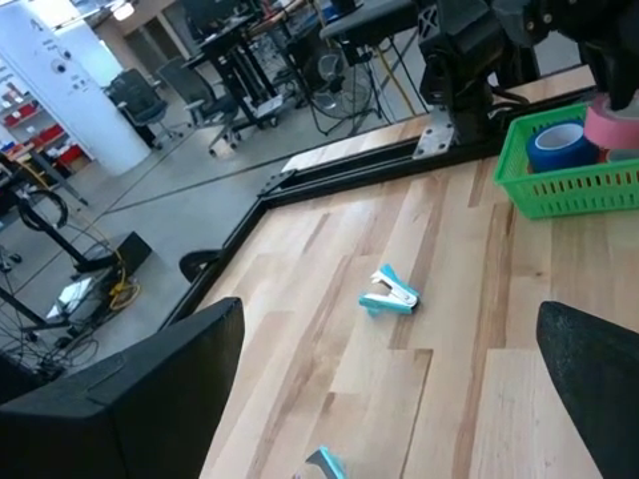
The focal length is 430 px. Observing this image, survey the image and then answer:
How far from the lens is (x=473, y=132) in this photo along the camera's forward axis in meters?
0.519

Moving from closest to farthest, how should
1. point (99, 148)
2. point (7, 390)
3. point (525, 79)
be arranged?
point (525, 79) < point (7, 390) < point (99, 148)

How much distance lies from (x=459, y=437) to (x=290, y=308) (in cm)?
25.6

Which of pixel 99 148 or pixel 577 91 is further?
pixel 99 148

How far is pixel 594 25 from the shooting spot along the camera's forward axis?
0.297m

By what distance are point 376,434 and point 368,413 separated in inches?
0.83

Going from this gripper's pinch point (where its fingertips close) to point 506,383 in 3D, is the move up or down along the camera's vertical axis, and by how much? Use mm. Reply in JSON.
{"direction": "down", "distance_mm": 82}

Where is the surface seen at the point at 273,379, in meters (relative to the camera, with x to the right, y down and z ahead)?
(-0.043, 0.137, 0.421)

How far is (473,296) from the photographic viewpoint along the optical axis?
14.67 inches

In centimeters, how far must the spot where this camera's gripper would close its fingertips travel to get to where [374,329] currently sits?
30.3

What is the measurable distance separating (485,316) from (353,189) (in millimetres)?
350

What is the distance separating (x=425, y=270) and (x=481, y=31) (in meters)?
0.263

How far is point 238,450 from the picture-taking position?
373 millimetres

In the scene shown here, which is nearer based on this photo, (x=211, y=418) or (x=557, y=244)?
(x=211, y=418)

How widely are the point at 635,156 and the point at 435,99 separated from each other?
0.232 m

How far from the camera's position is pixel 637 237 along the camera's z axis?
0.329 meters

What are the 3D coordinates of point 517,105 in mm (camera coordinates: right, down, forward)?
(256, -173, 538)

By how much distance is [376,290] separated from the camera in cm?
44.4

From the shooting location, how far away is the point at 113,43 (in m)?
4.751

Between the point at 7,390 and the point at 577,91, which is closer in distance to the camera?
the point at 577,91

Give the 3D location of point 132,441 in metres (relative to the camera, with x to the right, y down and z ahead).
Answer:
(-0.027, 0.030, 0.065)

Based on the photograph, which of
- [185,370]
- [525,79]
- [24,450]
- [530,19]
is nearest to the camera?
[24,450]

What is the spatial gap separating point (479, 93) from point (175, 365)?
509mm

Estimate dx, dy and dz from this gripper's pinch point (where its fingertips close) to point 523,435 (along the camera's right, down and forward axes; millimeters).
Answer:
(111, 105, 153)

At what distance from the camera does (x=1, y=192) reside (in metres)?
2.809

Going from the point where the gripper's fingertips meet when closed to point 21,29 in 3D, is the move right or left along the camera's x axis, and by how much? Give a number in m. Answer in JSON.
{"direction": "left", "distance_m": 2.651}

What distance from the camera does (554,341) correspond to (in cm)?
9.4
